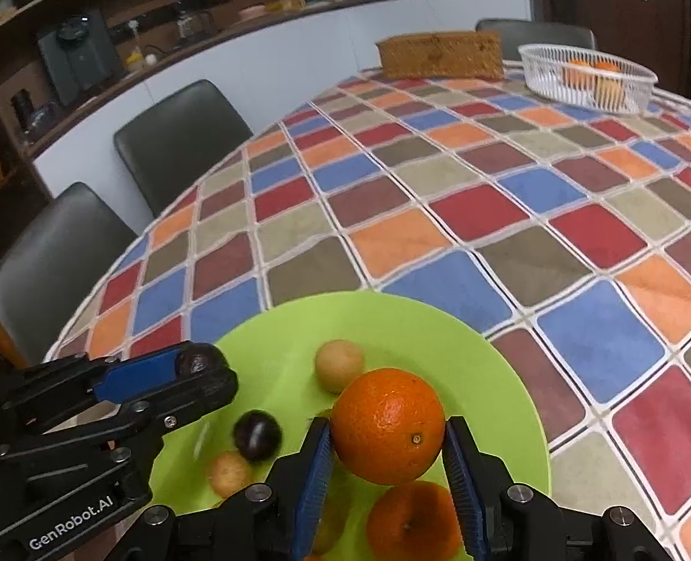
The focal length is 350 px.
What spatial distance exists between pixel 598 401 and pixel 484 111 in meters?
0.445

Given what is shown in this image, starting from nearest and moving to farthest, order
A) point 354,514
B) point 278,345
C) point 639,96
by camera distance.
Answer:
point 354,514 → point 278,345 → point 639,96

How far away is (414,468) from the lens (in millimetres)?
98

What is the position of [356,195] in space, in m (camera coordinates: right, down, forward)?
(0.009, -0.084, 0.345)

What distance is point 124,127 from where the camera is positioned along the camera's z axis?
29.96 inches

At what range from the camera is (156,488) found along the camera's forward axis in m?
0.159

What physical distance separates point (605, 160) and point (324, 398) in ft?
1.253

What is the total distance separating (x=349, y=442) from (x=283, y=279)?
0.636 ft

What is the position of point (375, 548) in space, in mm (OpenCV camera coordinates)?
(9, 103, 109)

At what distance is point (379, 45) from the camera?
0.637 metres

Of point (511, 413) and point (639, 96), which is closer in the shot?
point (511, 413)

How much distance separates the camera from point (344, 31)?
1.473 metres

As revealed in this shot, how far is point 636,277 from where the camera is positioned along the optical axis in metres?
0.191

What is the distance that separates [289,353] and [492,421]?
0.403 ft

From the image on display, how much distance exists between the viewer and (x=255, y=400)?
0.651ft

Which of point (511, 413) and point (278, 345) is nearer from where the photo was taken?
point (511, 413)

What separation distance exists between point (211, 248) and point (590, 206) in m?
0.367

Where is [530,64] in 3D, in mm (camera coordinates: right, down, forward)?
(301, -396, 476)

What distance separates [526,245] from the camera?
0.783ft

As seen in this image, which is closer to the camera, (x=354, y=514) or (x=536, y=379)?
(x=354, y=514)

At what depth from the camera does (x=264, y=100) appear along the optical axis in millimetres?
1191

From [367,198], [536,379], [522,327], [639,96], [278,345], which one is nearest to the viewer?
[536,379]

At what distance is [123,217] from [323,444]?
3.240 ft
